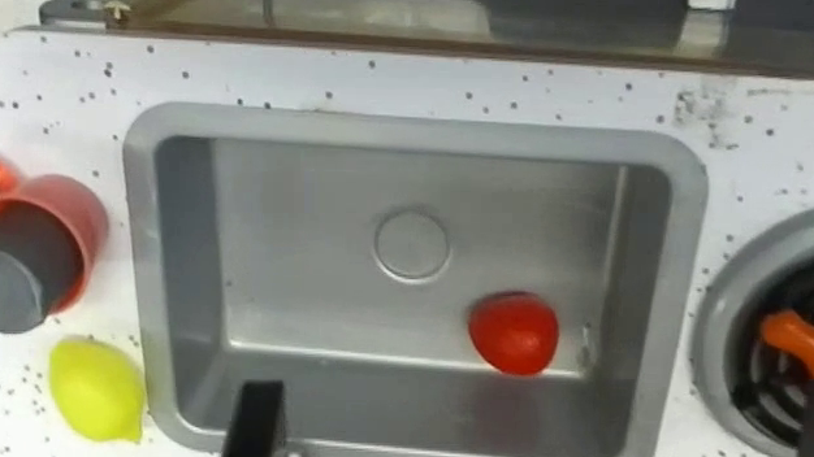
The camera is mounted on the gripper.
Which one would leave less free room on a small plate if set down on it, the yellow lemon located at (98,388) or the grey sink located at (415,127)? The grey sink.
To centre the yellow lemon located at (98,388) by trimming the frame, which side should I trim, left or right? Right.
If a lidar swept both from the same distance, which of the yellow lemon located at (98,388) or the grey sink located at (415,127) would it hit with fewer beams? The yellow lemon.
To keep the red cup located at (69,216) in view, which half of the photo should you cover, the right or left? Right.
